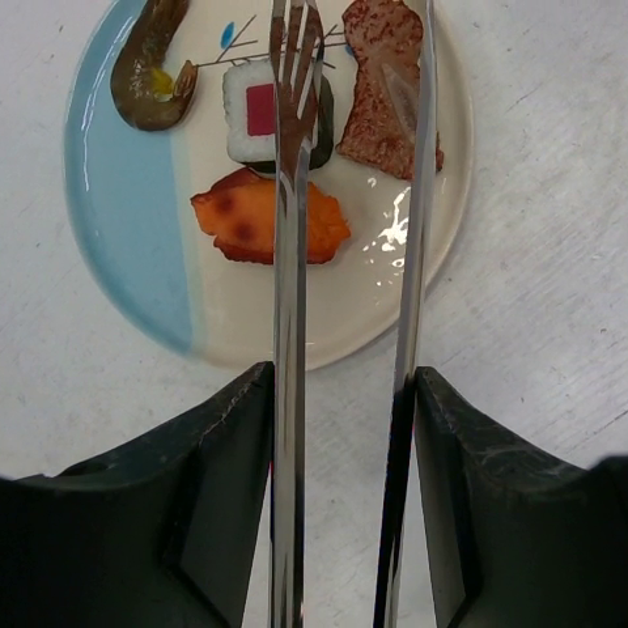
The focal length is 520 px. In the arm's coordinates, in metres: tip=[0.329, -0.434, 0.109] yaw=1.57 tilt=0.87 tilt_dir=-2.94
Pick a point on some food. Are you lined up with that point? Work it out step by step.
Food: pixel (382, 32)
Spot straight below the gripper: (399, 347)
Offset right in the picture ≈ -0.004 m
Offset up in the picture ≈ 0.135 m
Picture right, in the arm's axes = (cos(yaw), sin(yaw)) = (cos(1.57), sin(1.57)) = (0.001, 1.000)
Picture up, in the arm's axes = (-sin(yaw), cos(yaw)) = (-1.000, 0.001)
Move = offset right × picture right + offset up × picture up = -0.004 × (0.001, 1.000) + 0.135 × (-1.000, 0.001) = (-0.135, -0.004) m
New position = tip + move = (0.329, -0.434) + (-0.135, -0.004) = (0.194, -0.438) m
Distance to move = √((-0.135)² + (-0.004)²) = 0.135 m
Lined up (within 0.02 m)? 0.135 ≥ 0.02, so no
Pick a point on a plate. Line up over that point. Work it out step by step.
Plate: pixel (203, 304)
Spot straight below the gripper: (399, 347)
Offset right in the picture ≈ -0.099 m
Offset up in the picture ≈ 0.020 m
Picture right, in the arm's axes = (cos(yaw), sin(yaw)) = (cos(1.57), sin(1.57)) = (0.001, 1.000)
Picture up, in the arm's axes = (-sin(yaw), cos(yaw)) = (-1.000, 0.001)
Move = offset right × picture right + offset up × picture up = -0.099 × (0.001, 1.000) + 0.020 × (-1.000, 0.001) = (-0.020, -0.099) m
New position = tip + move = (0.329, -0.434) + (-0.020, -0.099) = (0.309, -0.533) m
Distance to move = √((-0.020)² + (-0.099)²) = 0.101 m
Lined up to begin with (within 0.02 m)? 0.101 ≥ 0.02, so no
